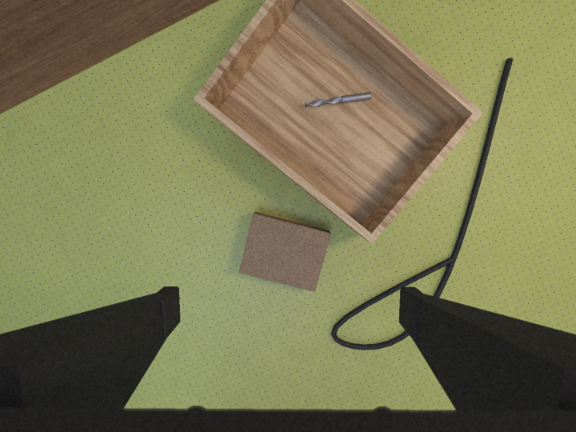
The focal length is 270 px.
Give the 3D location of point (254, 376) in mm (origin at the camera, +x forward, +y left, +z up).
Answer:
(365, 45, -217)

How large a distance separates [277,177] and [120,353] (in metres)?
0.271

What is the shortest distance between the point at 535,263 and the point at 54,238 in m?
0.620

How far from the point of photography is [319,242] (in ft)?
1.060

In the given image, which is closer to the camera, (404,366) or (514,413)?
(514,413)

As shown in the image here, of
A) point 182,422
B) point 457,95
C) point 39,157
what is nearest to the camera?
point 182,422

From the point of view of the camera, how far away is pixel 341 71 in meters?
0.322

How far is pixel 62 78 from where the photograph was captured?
3.554 feet

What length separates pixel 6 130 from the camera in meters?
0.334

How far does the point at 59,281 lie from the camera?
1.158ft

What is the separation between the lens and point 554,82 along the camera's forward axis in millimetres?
326

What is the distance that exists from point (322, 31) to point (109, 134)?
28.7 cm

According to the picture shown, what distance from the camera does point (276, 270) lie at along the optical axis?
0.327 metres

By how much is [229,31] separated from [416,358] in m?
0.477

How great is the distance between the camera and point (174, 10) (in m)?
1.056

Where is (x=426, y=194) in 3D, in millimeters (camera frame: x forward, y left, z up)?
(340, -174, 27)

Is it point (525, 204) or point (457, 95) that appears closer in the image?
point (457, 95)
